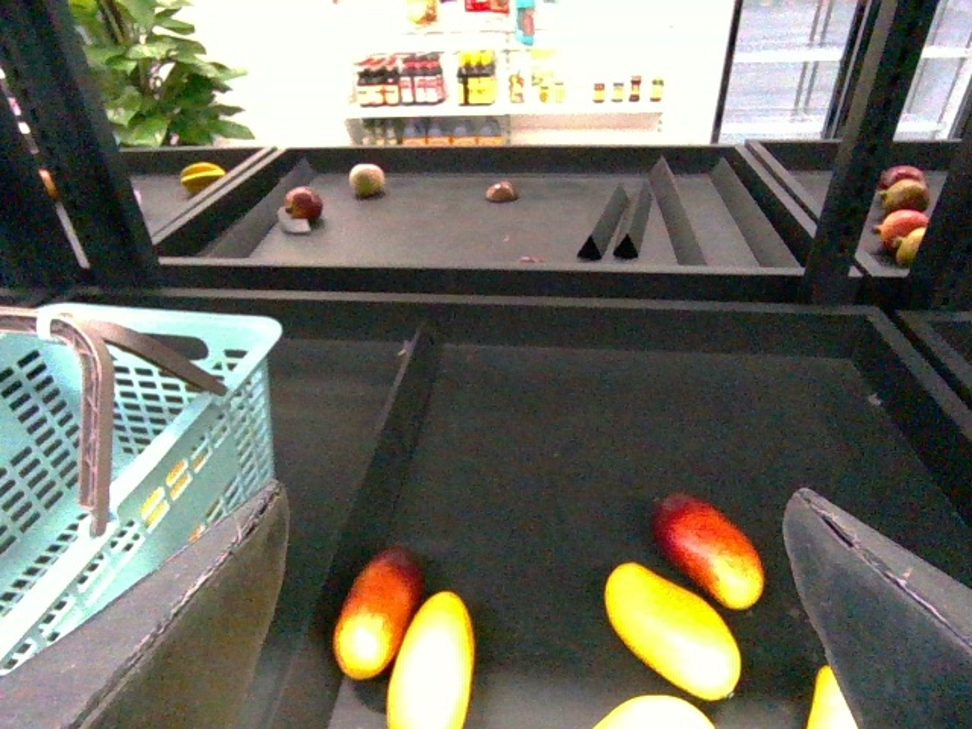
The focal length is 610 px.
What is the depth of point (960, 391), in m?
0.680
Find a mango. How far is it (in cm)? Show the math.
Pixel: (662, 621)
Edges: (648, 664), (698, 595)
Size in pixels = sqrt((698 - 648)^2 + (664 - 595)^2) = 85 px
Real size ≈ 6.7 cm
Depth = focal length * real size / size in pixels = 610 * 6.7 / 85 = 48.1 cm
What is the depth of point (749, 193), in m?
1.340
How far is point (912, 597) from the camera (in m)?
0.073
